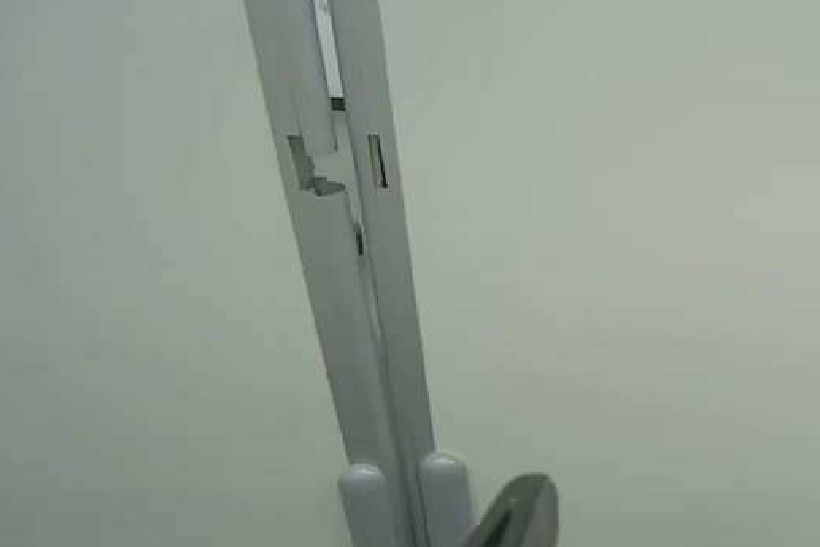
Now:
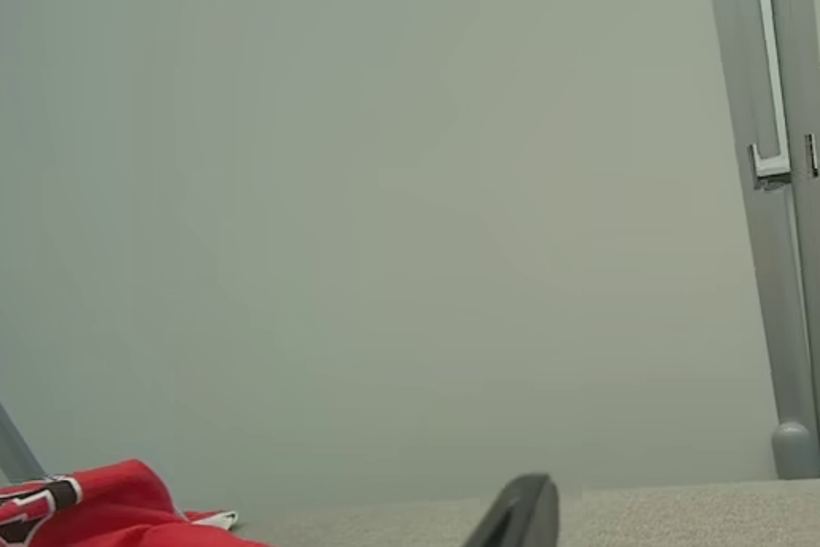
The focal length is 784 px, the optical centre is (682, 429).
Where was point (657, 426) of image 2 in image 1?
[191, 454]
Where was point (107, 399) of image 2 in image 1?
out of view
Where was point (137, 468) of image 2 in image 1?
out of view
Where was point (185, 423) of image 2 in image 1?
out of view
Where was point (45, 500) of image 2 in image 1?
out of view
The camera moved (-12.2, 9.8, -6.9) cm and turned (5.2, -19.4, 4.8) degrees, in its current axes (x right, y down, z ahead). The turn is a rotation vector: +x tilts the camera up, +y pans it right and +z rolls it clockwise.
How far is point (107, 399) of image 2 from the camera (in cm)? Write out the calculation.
Match in image 1: out of view, so can't triangulate
Depth: about 80.6 cm
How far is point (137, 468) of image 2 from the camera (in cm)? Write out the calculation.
Match in image 1: out of view, so can't triangulate
Depth: about 39.5 cm
